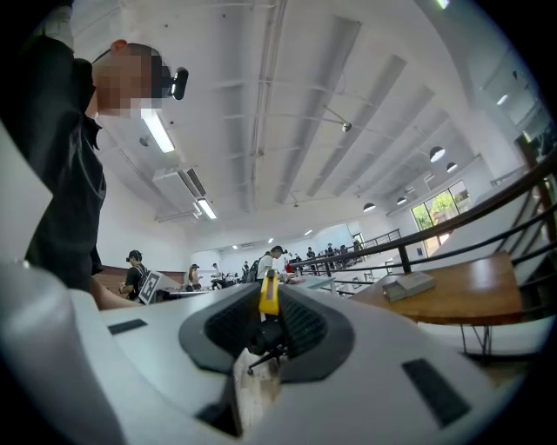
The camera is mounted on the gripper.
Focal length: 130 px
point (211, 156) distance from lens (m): 2.48
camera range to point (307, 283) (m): 1.81
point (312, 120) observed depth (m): 2.36
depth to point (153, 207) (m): 2.81
